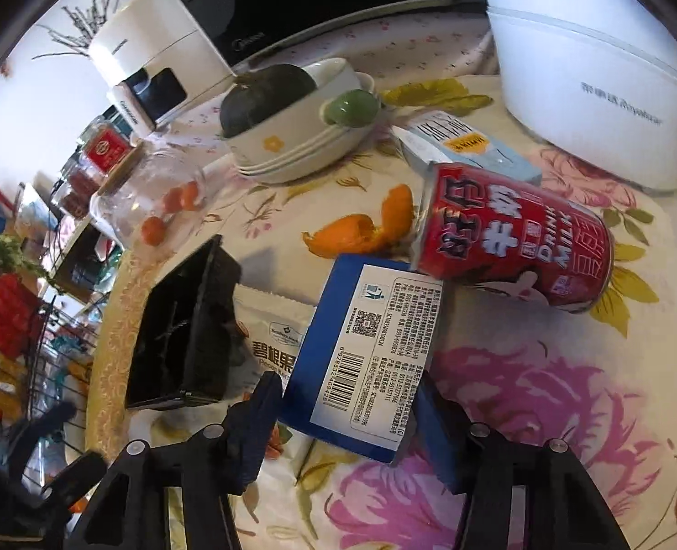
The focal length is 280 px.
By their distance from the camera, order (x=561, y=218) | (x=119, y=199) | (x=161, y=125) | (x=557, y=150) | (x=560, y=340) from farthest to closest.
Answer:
(x=161, y=125) → (x=119, y=199) → (x=557, y=150) → (x=560, y=340) → (x=561, y=218)

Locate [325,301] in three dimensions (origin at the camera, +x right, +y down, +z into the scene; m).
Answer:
(-0.006, 0.013, 0.132)

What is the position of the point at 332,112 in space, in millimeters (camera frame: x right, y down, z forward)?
(-6, -123, 188)

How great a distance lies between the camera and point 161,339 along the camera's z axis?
0.180 metres

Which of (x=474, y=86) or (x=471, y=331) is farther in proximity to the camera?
(x=474, y=86)

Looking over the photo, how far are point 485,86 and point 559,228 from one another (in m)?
0.302

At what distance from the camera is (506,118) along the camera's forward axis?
20.9 cm

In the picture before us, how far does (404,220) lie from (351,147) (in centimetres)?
13.0

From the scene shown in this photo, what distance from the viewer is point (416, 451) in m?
0.104

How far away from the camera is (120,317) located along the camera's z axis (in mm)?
281

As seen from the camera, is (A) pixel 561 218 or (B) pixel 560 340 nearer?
(A) pixel 561 218

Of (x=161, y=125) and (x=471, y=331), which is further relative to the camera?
(x=161, y=125)

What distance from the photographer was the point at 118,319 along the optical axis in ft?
0.926

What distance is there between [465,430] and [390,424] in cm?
3.4

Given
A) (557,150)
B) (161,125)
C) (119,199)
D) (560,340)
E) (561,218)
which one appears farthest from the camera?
(161,125)

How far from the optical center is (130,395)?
157 millimetres

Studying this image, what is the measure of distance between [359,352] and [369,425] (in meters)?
0.031

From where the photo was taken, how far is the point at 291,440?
0.427ft

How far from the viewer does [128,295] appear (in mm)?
300

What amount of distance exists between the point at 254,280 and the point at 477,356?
0.534 feet

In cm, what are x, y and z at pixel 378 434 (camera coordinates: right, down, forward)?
(1.5, 6.1, 9.5)

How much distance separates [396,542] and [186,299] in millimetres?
206

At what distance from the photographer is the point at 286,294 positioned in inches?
7.42
